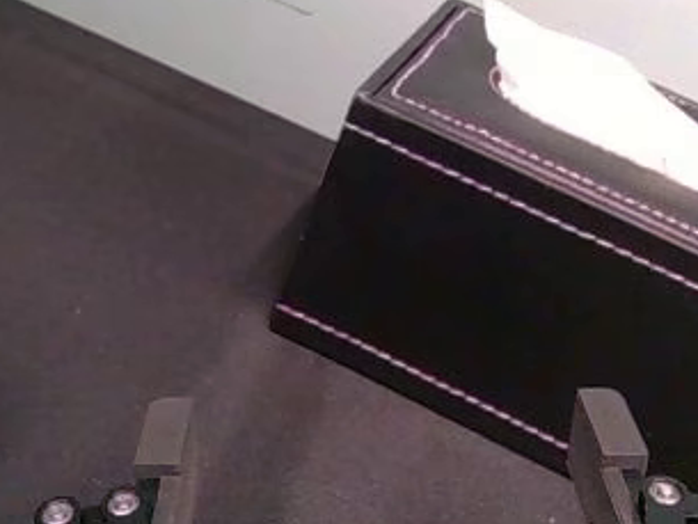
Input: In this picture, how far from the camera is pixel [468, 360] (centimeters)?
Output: It's 29.5 centimeters away.
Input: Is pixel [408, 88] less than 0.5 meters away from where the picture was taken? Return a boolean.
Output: True
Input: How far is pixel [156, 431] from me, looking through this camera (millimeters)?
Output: Somewhere near 172 millimeters.
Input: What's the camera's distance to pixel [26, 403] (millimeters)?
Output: 258 millimeters from the camera.
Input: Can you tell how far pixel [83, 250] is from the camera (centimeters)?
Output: About 31.7 centimeters from the camera.
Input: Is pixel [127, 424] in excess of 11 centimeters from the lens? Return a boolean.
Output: True
